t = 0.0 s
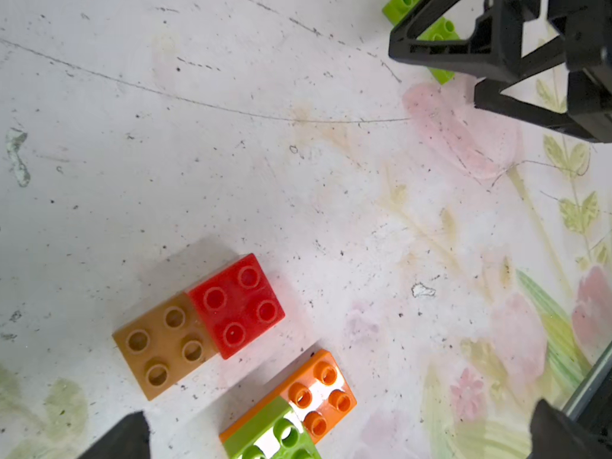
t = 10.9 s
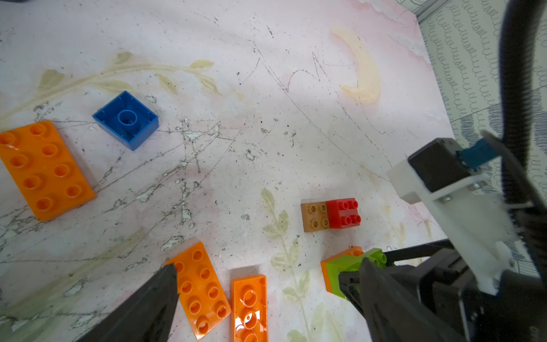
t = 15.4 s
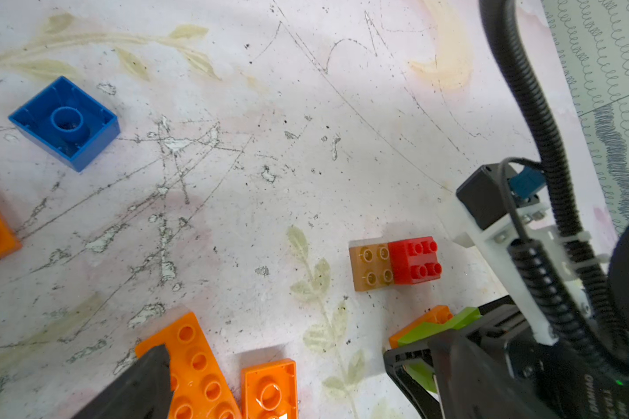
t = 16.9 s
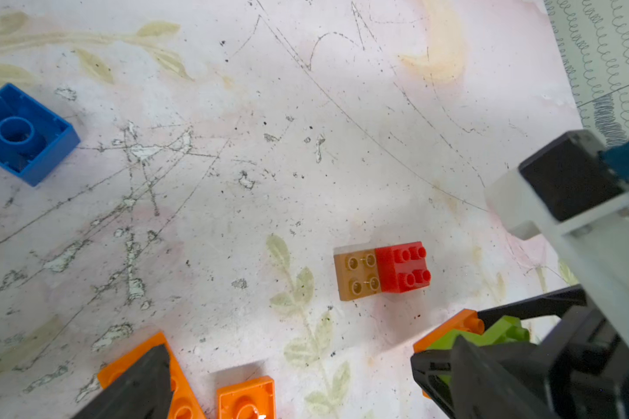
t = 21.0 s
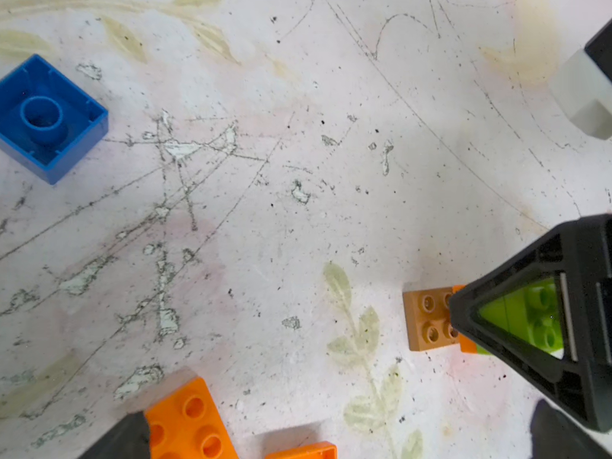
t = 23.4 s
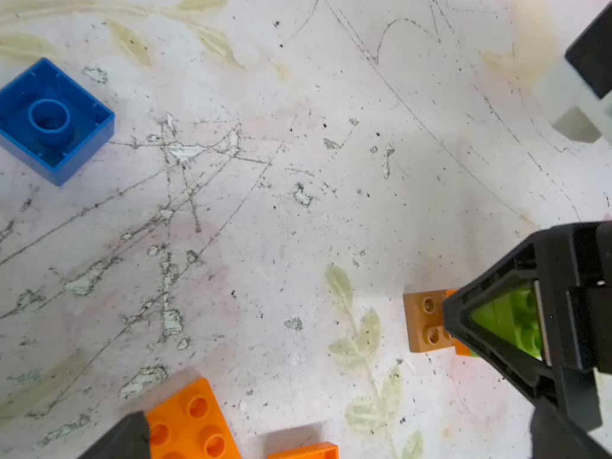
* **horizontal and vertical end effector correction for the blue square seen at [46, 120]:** Left 11.6 centimetres, then up 4.7 centimetres
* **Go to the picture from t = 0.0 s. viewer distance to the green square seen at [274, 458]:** 17.3 centimetres
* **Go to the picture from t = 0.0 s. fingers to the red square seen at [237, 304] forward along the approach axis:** 7.6 centimetres
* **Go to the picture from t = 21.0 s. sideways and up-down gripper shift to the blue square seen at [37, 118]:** Left 11.9 centimetres, then up 4.7 centimetres
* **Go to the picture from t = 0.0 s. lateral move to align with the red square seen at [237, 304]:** Left 4.6 centimetres
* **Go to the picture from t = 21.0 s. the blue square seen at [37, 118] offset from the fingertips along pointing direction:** 9.2 centimetres
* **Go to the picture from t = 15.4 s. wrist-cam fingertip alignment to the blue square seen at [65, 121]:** Left 13.1 centimetres, then up 5.0 centimetres
